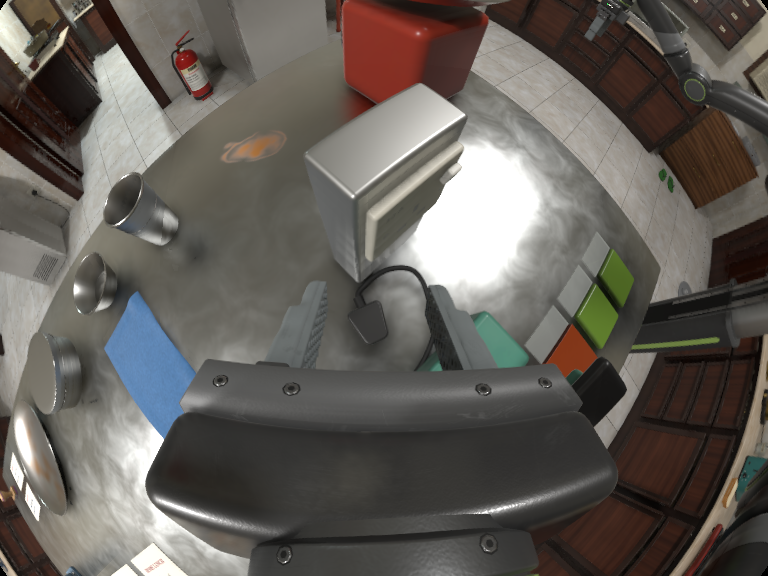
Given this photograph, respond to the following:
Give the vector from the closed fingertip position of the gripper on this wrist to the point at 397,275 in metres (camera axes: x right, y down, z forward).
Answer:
(0.020, -0.021, 0.172)

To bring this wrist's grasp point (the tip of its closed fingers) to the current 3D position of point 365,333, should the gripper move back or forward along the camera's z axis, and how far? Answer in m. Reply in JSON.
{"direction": "forward", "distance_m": 0.133}

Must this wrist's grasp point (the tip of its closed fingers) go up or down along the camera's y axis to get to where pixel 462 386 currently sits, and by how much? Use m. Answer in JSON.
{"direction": "down", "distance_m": 0.020}

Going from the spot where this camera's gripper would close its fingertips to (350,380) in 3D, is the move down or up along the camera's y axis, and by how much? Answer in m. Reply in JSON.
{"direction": "down", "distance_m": 0.018}

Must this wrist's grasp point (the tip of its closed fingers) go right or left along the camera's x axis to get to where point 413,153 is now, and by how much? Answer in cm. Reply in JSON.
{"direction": "right", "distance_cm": 2.0}

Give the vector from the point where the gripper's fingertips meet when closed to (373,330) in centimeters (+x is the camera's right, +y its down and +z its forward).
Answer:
(-0.7, 3.9, 13.4)

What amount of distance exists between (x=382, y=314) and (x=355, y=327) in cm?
3.2

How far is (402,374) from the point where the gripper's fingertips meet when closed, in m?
0.091

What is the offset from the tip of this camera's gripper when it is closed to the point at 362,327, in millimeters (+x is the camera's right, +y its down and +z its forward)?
(-19, 36, 134)

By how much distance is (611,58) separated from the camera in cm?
126.5

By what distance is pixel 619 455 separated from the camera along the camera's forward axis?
3.195 ft

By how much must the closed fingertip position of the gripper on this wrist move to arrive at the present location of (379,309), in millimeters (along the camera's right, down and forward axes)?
(-1, 17, 139)

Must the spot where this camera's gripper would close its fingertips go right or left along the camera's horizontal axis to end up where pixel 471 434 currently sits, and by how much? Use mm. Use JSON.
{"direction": "right", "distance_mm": 24}

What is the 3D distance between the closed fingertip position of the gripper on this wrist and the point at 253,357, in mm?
219

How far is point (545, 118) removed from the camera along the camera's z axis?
150.2 cm

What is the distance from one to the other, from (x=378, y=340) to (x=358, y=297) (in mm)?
51

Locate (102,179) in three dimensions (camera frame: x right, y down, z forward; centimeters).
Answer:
(-197.7, -76.2, 120.0)

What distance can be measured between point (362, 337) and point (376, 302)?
40 mm

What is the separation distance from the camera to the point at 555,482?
0.042 metres

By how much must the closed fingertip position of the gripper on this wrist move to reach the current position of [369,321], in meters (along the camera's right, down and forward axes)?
(-0.011, 0.029, 0.136)
